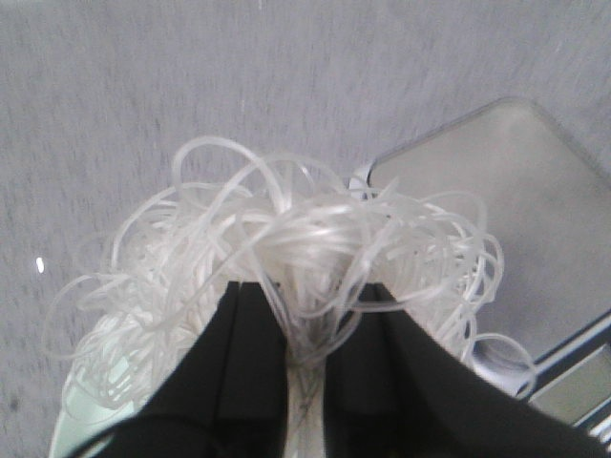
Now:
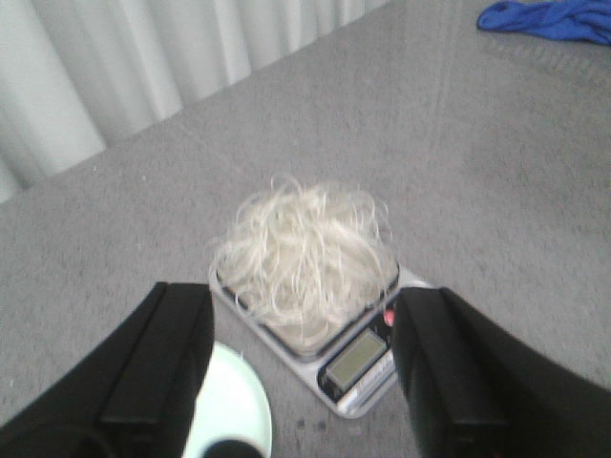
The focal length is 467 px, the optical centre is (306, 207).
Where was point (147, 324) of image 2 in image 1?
on the gripper
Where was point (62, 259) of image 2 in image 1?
[135, 105]
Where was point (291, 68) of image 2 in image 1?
out of view
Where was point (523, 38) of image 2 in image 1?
out of view
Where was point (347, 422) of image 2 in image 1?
out of view
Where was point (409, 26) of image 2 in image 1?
out of view
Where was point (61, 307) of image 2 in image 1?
[126, 174]
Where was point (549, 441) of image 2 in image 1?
on the gripper
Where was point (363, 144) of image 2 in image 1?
[585, 48]
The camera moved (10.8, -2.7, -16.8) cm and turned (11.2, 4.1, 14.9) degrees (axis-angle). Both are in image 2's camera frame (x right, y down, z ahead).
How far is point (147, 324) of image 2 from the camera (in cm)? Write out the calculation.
Same point in image 1: it moves with the camera, so can't triangulate
Depth by eye ~ 9.4 cm
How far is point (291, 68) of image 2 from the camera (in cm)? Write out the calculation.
Same point in image 1: out of view, so can't triangulate
Depth by eye ~ 78.4 cm
